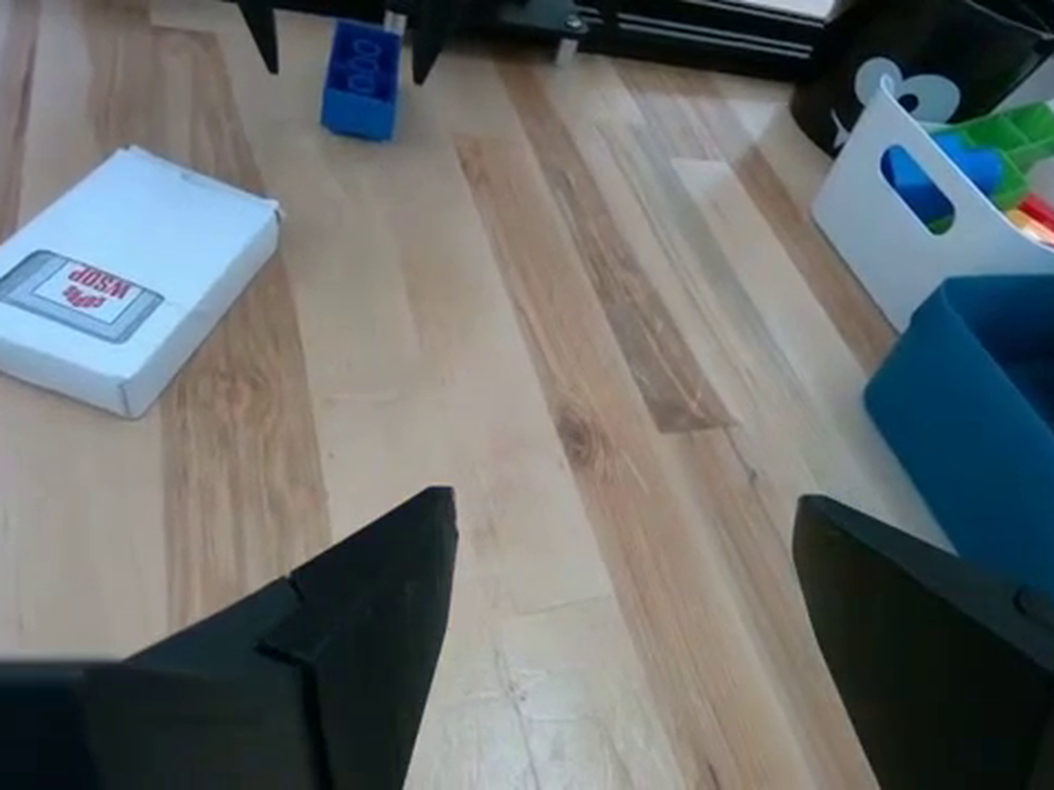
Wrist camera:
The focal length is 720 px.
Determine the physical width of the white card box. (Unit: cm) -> It's about 7 cm across.
